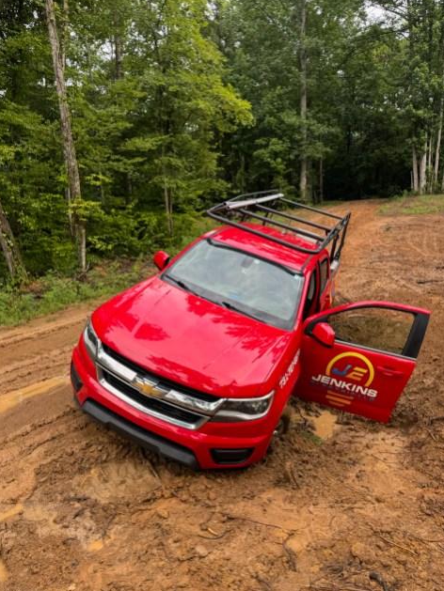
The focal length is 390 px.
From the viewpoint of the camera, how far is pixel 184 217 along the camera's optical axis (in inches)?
519

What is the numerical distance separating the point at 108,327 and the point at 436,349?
4956 millimetres

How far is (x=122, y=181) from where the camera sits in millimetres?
13027

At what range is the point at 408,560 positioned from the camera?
274 cm

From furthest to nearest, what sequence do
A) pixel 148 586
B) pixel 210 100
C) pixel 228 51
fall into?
1. pixel 228 51
2. pixel 210 100
3. pixel 148 586

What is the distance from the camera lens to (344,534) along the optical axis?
296 centimetres

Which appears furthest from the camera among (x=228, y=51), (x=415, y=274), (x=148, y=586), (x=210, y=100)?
(x=228, y=51)

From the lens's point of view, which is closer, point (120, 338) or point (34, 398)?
point (120, 338)

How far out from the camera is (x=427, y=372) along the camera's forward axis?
5.40m

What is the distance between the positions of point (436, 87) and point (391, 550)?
2483 cm

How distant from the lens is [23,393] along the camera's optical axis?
4.55m

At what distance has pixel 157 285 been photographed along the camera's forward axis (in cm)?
420

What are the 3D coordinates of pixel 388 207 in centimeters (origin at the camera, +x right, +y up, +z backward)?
(881, 469, -2071)

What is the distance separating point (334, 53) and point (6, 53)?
22695 mm

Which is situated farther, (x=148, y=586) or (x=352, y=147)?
(x=352, y=147)

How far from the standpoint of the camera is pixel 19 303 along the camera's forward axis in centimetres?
725

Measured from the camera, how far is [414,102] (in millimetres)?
22702

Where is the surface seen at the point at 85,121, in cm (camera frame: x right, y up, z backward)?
(-336, 427, -956)

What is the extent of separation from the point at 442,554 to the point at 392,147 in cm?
2950

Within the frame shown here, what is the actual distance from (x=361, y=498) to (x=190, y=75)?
36.1ft

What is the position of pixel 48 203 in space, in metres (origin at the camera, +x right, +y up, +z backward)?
(-4.15, 2.20, -9.32)

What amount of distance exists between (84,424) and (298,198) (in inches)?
979
